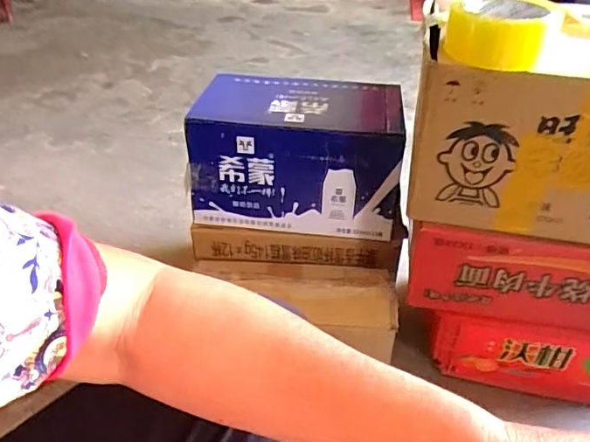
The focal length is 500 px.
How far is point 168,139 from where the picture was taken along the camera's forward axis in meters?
1.387

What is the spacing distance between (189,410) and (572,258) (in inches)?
20.13

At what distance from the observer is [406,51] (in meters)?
1.987

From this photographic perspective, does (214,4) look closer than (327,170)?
No

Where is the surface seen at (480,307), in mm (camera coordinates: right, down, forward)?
(255, 119, 681)

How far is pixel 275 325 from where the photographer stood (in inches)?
10.76

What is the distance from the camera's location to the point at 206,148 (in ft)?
2.335

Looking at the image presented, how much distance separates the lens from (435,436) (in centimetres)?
23.1

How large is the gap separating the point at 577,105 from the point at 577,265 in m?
0.213

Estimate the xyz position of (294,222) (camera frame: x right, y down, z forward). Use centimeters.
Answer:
(-0.1, 0.2, 75.9)

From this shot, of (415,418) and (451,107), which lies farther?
(451,107)

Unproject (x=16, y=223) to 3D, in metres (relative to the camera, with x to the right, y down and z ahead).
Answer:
(-0.136, 0.001, 0.246)

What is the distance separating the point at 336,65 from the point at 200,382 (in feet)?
5.546

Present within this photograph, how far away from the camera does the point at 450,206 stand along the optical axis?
604 mm

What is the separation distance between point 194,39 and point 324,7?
730 mm

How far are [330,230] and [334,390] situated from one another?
1.679 feet

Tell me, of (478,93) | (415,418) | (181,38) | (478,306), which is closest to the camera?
(415,418)

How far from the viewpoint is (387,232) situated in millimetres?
740

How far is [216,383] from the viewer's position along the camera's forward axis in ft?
0.860

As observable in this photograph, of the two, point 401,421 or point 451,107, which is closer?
point 401,421

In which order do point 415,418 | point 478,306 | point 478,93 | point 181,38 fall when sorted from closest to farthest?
point 415,418 → point 478,93 → point 478,306 → point 181,38

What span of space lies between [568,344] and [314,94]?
1.706ft

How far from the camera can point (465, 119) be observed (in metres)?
0.534
